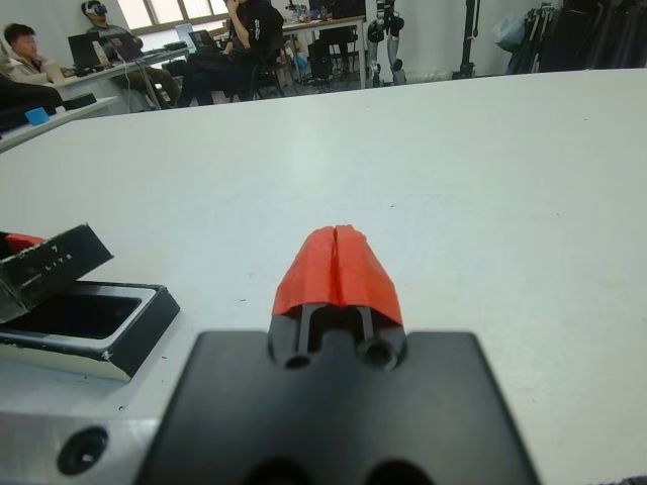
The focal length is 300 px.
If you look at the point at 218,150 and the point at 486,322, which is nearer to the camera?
the point at 486,322

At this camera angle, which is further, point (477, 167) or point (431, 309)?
point (477, 167)

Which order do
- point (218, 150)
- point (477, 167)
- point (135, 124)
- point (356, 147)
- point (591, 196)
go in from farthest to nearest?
1. point (135, 124)
2. point (218, 150)
3. point (356, 147)
4. point (477, 167)
5. point (591, 196)

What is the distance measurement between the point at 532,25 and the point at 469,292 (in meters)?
2.72

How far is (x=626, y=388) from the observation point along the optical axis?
114 mm

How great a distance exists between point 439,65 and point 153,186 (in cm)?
317.8

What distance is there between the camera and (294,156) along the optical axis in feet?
1.18

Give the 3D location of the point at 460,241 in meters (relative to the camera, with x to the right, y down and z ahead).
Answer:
(0.082, -0.013, 0.196)

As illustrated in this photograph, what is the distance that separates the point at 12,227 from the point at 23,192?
123 mm

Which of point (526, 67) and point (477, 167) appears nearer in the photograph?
point (477, 167)

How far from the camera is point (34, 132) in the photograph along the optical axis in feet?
2.49

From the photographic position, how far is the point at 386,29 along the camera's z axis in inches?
83.90

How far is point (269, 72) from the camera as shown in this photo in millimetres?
2364

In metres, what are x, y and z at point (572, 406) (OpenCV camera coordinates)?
(0.090, 0.055, 0.112)

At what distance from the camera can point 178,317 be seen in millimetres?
180

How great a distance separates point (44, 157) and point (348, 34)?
10.454 ft

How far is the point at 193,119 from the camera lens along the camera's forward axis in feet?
1.92

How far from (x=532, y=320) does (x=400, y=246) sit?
0.281ft

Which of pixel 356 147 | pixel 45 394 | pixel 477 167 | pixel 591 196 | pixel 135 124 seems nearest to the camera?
pixel 45 394

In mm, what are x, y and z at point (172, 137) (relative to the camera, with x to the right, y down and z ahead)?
(-268, -206, 501)

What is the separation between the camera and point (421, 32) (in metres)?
2.64

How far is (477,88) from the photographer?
483 mm

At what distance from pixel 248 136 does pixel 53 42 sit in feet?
10.24
